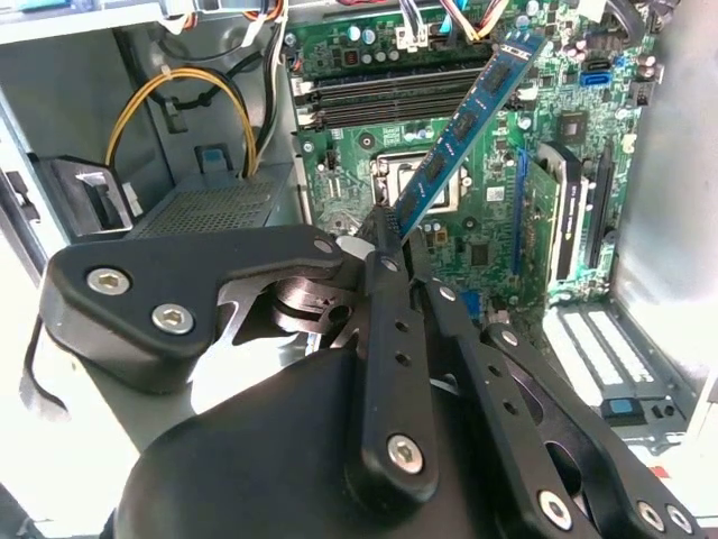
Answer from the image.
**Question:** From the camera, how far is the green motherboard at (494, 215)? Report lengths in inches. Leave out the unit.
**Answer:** 14

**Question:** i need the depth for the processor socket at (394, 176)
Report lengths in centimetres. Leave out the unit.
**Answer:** 33

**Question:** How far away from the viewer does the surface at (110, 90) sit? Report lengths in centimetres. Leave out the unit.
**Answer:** 28

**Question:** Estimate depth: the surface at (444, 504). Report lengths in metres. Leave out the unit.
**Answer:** 0.07

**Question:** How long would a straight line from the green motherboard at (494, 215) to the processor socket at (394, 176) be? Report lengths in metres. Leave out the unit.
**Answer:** 0.09

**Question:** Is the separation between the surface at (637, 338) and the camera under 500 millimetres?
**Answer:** Yes.

